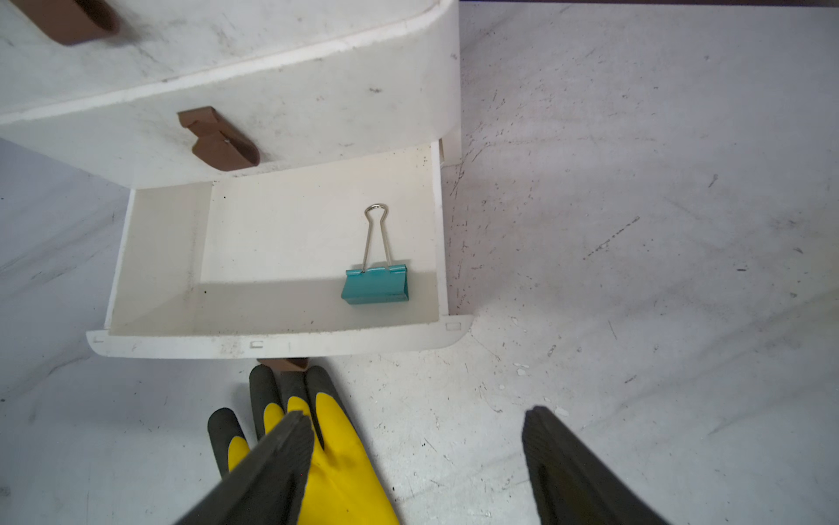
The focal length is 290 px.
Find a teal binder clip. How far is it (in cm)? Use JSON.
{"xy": [374, 285], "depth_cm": 23.9}
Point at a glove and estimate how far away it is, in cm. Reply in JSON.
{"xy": [345, 496], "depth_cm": 21.5}
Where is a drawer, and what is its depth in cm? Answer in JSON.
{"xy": [237, 252], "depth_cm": 28.2}
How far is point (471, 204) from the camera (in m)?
0.26
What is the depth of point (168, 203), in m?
0.25
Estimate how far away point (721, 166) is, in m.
0.23
